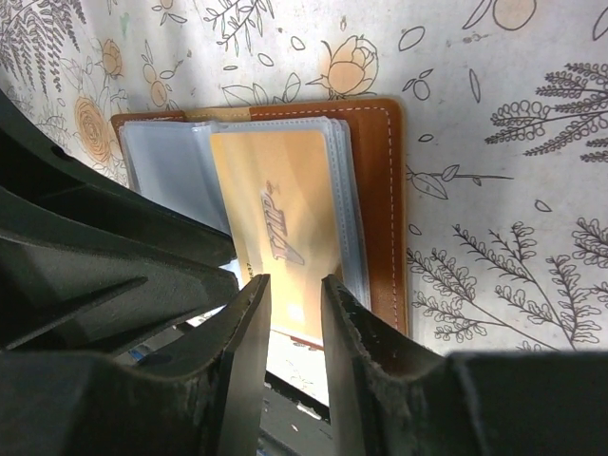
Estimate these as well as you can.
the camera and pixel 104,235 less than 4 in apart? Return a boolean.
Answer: false
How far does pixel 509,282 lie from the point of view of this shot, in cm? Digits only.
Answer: 12.0
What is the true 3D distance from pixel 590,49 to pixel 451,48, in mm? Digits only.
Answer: 31
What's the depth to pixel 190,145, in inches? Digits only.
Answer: 6.8
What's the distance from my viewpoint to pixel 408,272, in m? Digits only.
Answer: 0.140
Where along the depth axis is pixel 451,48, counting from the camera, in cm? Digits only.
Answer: 10.7
